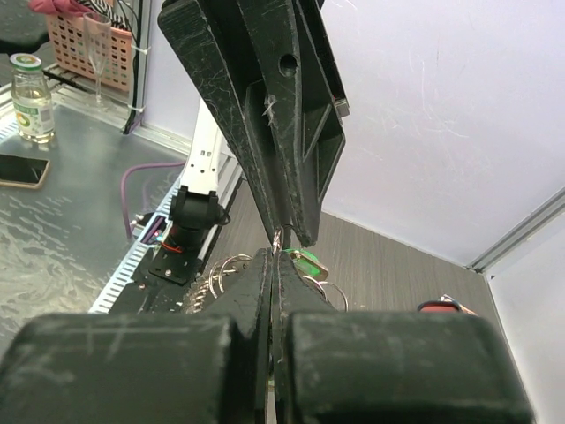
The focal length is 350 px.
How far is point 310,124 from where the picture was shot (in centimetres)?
17.9

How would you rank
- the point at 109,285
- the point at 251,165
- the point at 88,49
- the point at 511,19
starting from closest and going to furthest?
1. the point at 251,165
2. the point at 109,285
3. the point at 511,19
4. the point at 88,49

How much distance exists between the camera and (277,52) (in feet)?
0.49

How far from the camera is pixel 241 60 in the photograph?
0.17 meters

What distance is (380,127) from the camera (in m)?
0.79

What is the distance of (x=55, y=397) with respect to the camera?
0.03 meters

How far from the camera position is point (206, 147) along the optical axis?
0.55m

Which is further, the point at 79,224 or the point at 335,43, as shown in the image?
the point at 335,43

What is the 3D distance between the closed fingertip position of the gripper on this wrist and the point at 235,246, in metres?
0.58

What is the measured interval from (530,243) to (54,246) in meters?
1.05

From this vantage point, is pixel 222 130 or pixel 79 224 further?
pixel 79 224

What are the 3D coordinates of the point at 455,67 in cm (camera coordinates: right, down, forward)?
(35.2, -29.3, 67.7)

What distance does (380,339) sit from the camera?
0.03 m

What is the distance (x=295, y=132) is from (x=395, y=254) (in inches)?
30.93

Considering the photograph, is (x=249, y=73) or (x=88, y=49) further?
(x=88, y=49)

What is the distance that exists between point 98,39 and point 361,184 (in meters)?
0.72

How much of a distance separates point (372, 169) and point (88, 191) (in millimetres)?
638

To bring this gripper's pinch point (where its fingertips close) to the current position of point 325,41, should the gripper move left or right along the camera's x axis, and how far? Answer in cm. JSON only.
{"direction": "right", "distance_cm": 2.8}

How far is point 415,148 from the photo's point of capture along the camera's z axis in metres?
0.80

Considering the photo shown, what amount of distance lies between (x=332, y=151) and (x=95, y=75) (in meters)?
0.90

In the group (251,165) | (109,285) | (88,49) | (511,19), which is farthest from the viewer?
(88,49)

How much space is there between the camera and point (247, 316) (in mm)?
77

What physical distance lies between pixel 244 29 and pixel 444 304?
0.71 m

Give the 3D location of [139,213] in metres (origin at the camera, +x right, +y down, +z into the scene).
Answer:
(-0.277, -0.005, 0.691)

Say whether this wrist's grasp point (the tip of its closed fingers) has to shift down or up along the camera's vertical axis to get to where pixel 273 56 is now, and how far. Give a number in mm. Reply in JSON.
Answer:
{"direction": "up", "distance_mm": 88}

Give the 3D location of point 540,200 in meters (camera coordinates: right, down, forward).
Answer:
(0.632, -0.036, 0.824)

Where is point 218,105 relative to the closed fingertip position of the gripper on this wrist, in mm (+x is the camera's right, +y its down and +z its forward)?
(-26, -70, 15)
